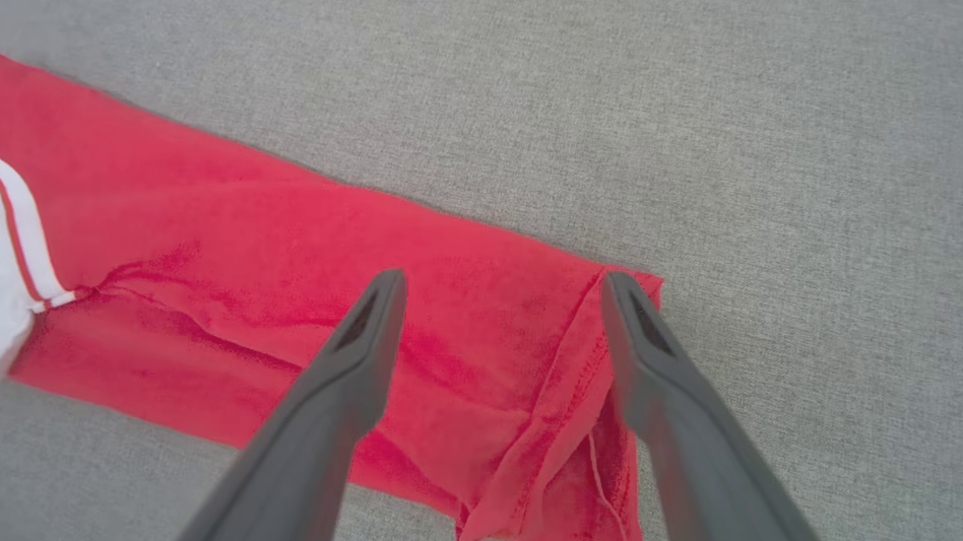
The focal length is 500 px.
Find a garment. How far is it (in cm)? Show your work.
Pixel: (128, 265)
Edge pixels: (235, 445), (331, 180)
Size in the image = √((331 − 235)² + (445 − 180)²) = 282 px
Real size ≈ 12.3 cm
Depth = focal length × real size ÷ size in the image = 500 × 12.3 ÷ 282 = 21.8 cm
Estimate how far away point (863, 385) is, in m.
0.19
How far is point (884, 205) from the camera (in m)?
0.22
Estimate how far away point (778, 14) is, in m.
0.27
